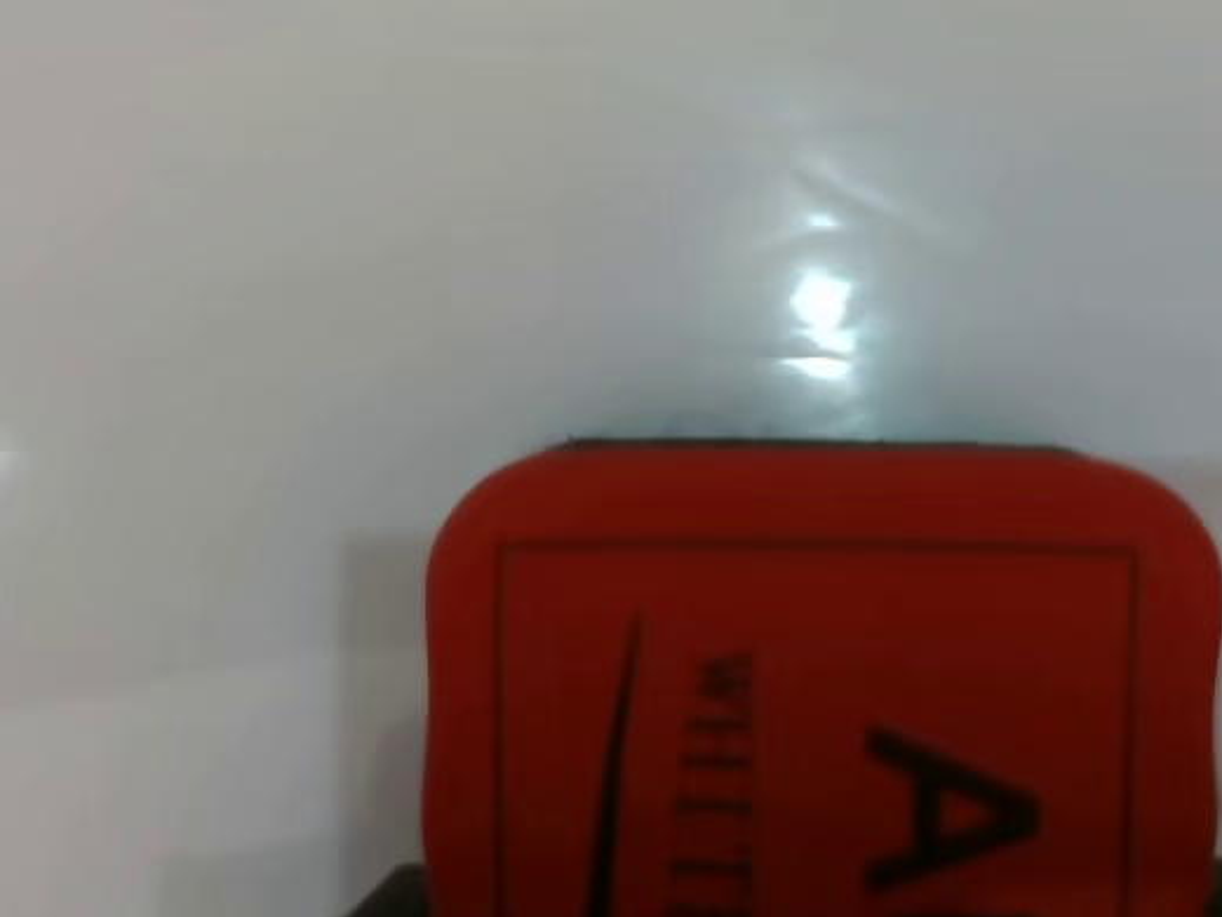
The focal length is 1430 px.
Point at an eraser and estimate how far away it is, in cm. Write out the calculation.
Location: (826, 704)
Edge pixels: (426, 785), (1213, 785)
Size in the image = 1213 - 426 = 787 px
Physical size ~ 5.0 cm
Distance from the camera = focal length * physical size / size in the image = 1430 * 5.0 / 787 = 9.1 cm
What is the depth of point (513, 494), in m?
0.09
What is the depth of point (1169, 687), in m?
0.09
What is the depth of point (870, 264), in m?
0.12
